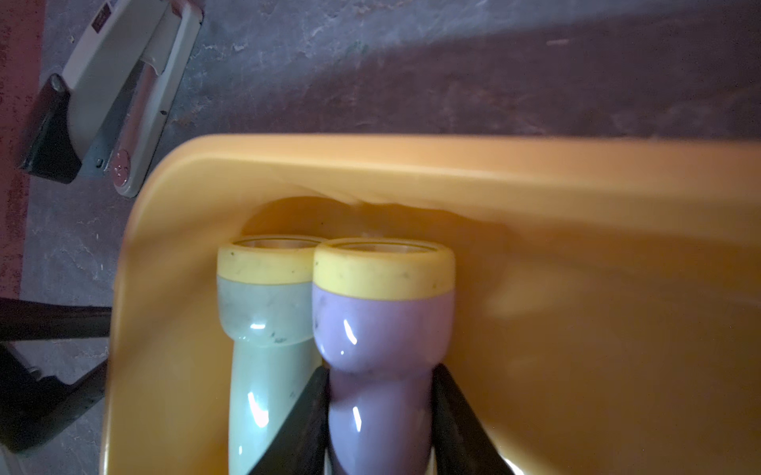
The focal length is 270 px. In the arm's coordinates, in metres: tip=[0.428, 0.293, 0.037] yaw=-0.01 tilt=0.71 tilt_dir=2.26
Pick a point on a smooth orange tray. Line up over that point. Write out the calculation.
Smooth orange tray: pixel (648, 301)
Where the gripper would land: (377, 384)
Offset right in the picture ~ 0.078 m
Offset up in the picture ~ 0.032 m
Picture right, in the arm's axes = (cos(yaw), sin(yaw)) = (cos(-0.01), sin(-0.01)) = (1.000, -0.010)
Picture up, in the arm's axes = (-sin(yaw), cos(yaw)) = (0.010, 1.000)
Move = offset right * picture right + offset up * picture up = 0.078 * (1.000, -0.010) + 0.032 * (0.010, 1.000) = (0.078, 0.031) m
Target = tip + move = (0.428, 0.293) + (0.078, 0.031) = (0.506, 0.324) m
Length of the move = sqrt(0.078**2 + 0.031**2) = 0.084 m
Lined up to begin with (within 0.02 m)? 0.084 >= 0.02, so no
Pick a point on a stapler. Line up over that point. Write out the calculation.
Stapler: pixel (133, 48)
Where the gripper would land: (377, 384)
Offset right in the picture ~ -0.172 m
Offset up in the picture ~ 0.163 m
Picture right, in the arm's axes = (cos(yaw), sin(yaw)) = (cos(-0.01), sin(-0.01)) = (1.000, -0.010)
Picture up, in the arm's axes = (-sin(yaw), cos(yaw)) = (0.010, 1.000)
Move = offset right * picture right + offset up * picture up = -0.172 * (1.000, -0.010) + 0.163 * (0.010, 1.000) = (-0.170, 0.165) m
Target = tip + move = (0.428, 0.293) + (-0.170, 0.165) = (0.258, 0.458) m
Length of the move = sqrt((-0.170)**2 + 0.165**2) = 0.237 m
Lined up to begin with (within 0.02 m)? 0.237 >= 0.02, so no
